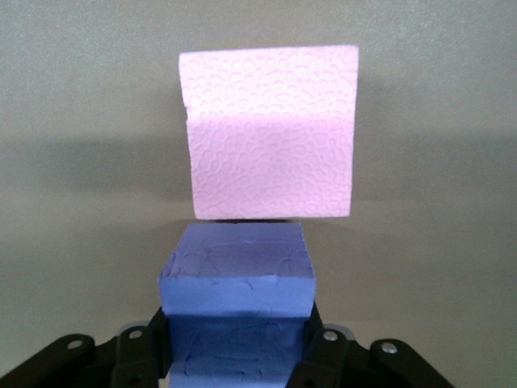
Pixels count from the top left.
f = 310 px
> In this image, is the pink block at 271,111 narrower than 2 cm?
No
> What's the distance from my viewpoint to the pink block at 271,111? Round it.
Approximately 0.11 m
